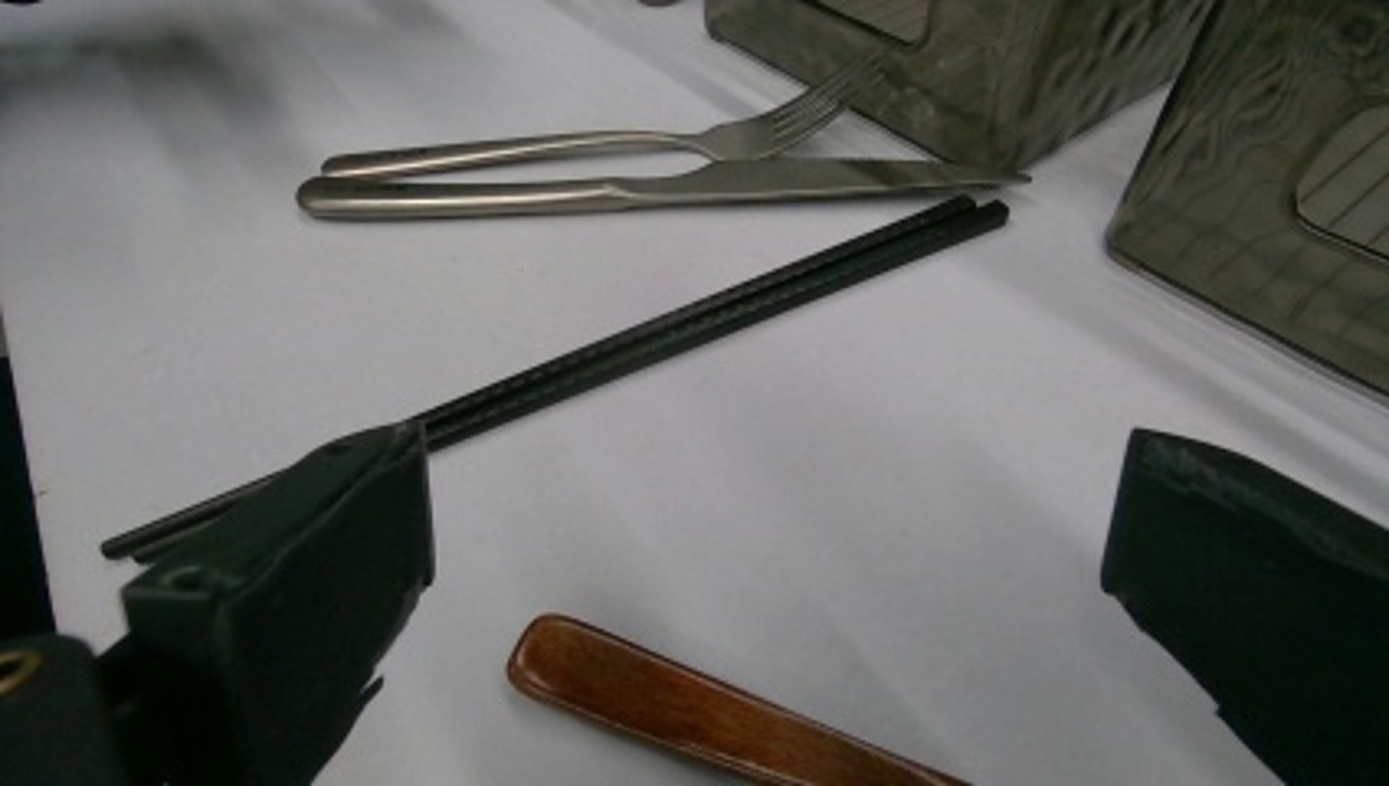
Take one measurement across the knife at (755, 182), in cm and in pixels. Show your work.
Real span ≈ 22.5 cm
Edge pixels: (299, 201), (1009, 173)
Span in pixels = √((1009 - 299)² + (201 - 173)²) = 711 px
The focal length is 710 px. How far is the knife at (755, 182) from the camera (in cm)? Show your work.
Depth = focal length · real span / span in pixels = 710 · 22.5 / 711 = 22.5 cm
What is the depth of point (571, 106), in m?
0.266
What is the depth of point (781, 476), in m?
0.160
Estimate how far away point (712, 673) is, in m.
0.135
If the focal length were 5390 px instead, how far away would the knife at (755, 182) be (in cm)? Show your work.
Depth = focal length · real span / span in pixels = 5390 · 22.5 / 711 = 170.6 cm
